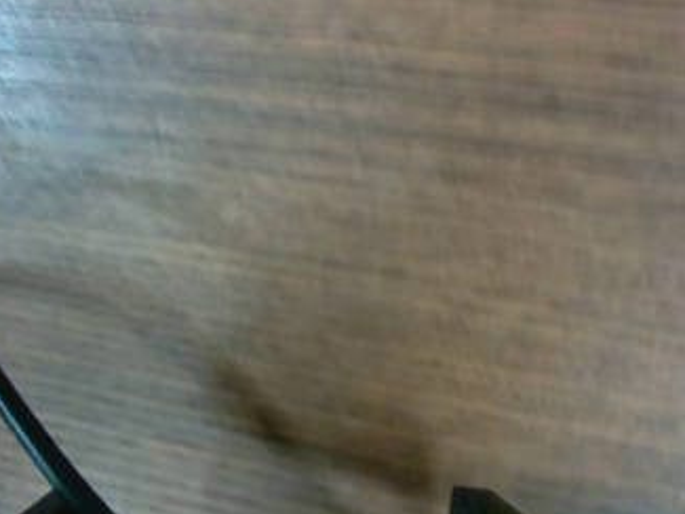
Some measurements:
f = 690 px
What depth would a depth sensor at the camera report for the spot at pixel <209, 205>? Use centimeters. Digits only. 11.0
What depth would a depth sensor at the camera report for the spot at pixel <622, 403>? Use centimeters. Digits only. 10.4
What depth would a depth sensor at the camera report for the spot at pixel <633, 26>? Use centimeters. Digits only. 10.0
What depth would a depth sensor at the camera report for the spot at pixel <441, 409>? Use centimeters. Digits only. 10.7
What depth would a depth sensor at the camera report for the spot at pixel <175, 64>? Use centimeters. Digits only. 10.9
